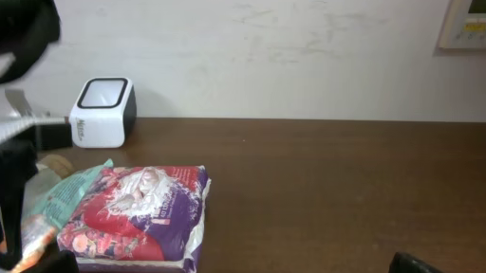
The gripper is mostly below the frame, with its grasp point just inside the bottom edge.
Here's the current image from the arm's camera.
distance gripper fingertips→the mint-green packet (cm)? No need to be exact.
Around 28 cm
